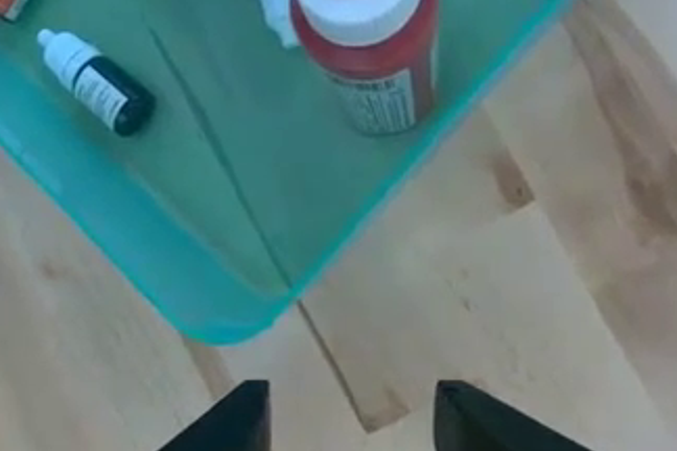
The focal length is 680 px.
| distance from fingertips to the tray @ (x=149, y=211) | 16.3 cm |
